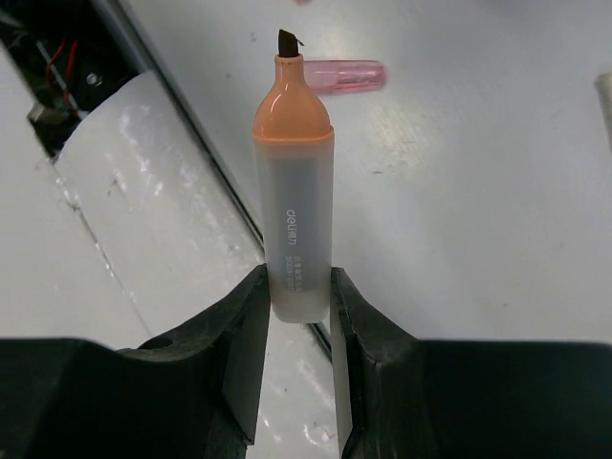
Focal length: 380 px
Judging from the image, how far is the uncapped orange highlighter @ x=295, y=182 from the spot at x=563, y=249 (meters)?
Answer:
Best guess: 0.261 m.
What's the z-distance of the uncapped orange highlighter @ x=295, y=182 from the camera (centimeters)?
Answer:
10.9 cm from the camera.
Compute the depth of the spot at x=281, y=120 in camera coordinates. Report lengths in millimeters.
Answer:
The depth is 100 mm.
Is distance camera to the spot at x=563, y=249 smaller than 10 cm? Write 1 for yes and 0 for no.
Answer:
0
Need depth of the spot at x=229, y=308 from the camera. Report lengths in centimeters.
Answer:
Its depth is about 9.8 cm.
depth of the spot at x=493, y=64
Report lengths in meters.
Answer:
It's about 0.287 m away.
